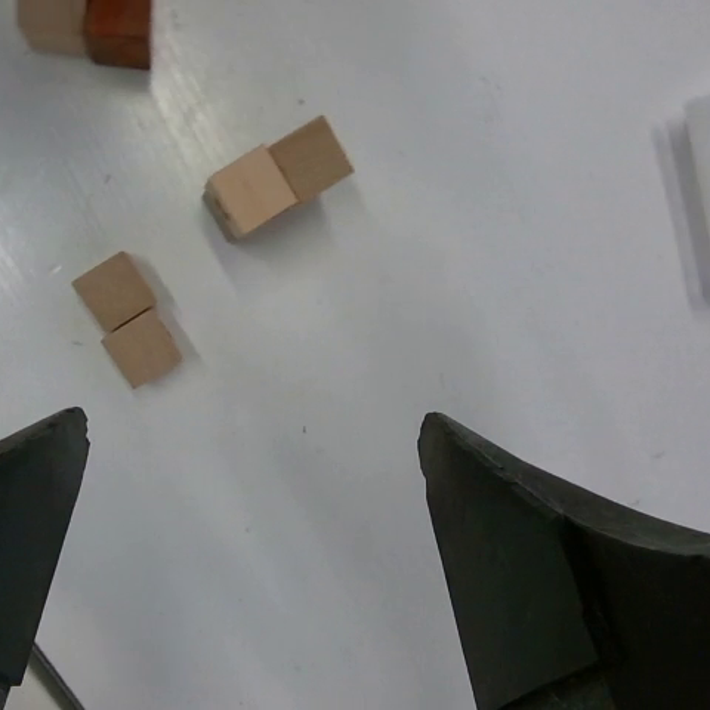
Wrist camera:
> If the reddish-brown block at pixel <117, 28> must leave the photo by the nearest side, which way does it travel, right or left?
A: right
B: left
B
> Should the camera swing left or right to carry the plain tan cube at pixel <144, 351> away from the centre of the view?
A: left
B: right
B
> To tow the reddish-brown block at pixel <117, 28> toward the nearer side edge of the picture, do you pull it left?
A: no
B: yes
B
